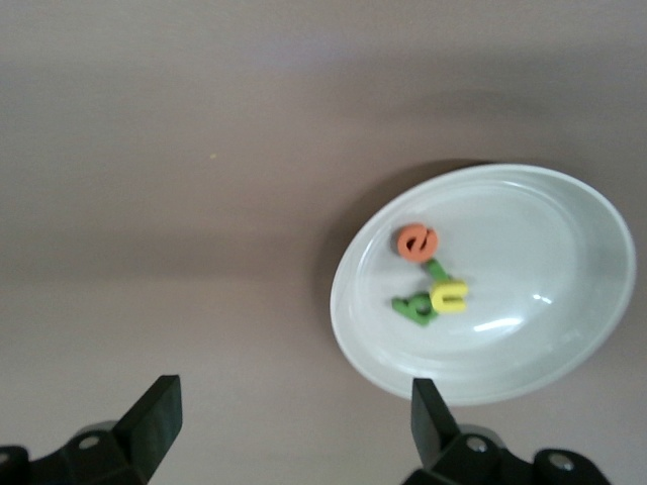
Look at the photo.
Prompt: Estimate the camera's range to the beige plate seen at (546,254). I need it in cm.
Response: ~26.6 cm

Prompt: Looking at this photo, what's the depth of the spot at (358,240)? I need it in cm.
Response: ~24.0 cm

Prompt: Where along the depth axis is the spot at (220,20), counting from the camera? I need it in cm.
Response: ~20.5 cm

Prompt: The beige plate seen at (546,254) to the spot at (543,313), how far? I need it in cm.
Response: ~5.2 cm

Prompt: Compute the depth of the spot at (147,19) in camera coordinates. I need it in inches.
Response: ~8.1 in

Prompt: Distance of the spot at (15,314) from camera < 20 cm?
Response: no

